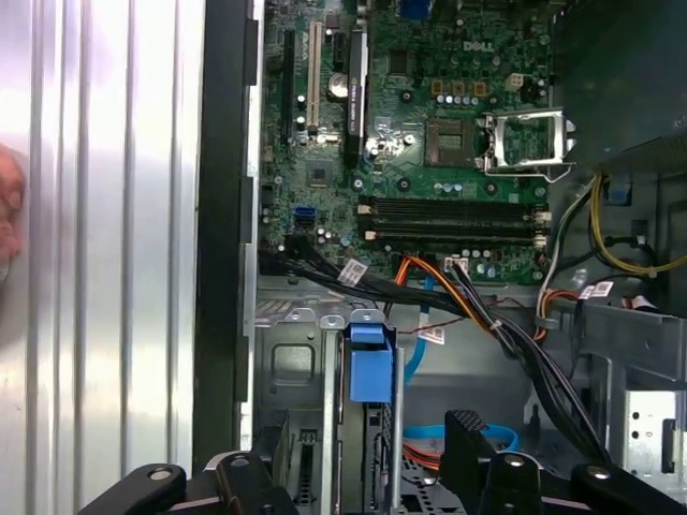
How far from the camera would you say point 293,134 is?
1.167 feet

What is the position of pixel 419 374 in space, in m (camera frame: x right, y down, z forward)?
(0.070, 0.101, 0.380)

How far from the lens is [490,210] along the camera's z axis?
0.358 m

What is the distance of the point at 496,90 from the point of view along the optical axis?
36.4cm

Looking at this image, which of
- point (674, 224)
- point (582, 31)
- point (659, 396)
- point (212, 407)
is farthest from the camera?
point (674, 224)

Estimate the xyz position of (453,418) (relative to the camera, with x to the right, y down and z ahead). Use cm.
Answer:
(3.6, 5.0, 13.6)

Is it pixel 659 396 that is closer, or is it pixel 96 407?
pixel 659 396

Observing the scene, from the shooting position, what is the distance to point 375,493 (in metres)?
0.224

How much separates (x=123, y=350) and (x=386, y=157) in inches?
11.12

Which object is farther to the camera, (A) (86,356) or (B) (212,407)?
(A) (86,356)

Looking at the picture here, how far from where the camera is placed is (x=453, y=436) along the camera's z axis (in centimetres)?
13.4

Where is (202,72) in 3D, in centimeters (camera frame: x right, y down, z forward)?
(-6.6, -9.1, 20.3)

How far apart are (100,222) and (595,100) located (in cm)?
41.4

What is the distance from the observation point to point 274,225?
0.353 meters

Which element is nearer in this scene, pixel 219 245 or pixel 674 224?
pixel 219 245

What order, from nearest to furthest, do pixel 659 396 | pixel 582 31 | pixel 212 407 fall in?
1. pixel 212 407
2. pixel 659 396
3. pixel 582 31

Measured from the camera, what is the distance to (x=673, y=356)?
0.230 m

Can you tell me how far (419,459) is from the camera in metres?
0.276

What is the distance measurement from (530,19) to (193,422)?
0.403 m

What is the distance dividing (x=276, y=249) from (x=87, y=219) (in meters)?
0.173

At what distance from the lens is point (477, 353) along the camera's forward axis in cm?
38.2

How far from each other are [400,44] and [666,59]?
19.1 cm

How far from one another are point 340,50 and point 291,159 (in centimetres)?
9.7
